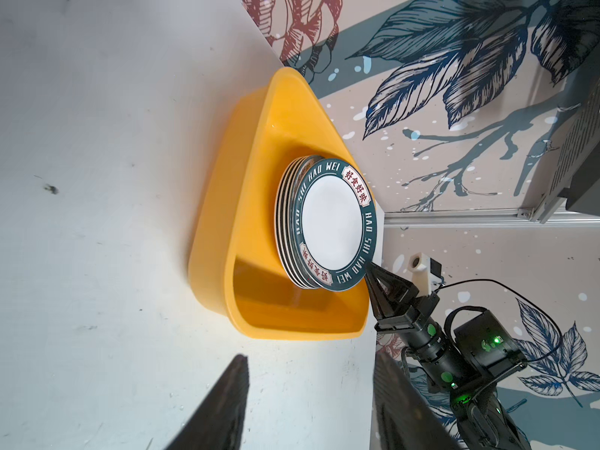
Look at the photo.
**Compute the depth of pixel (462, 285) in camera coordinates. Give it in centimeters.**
Around 73.0 cm.

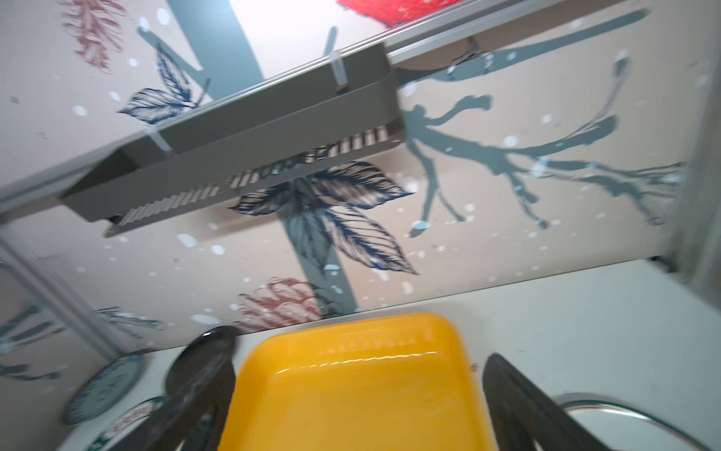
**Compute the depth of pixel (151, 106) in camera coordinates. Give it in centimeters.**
Around 40.0 cm.

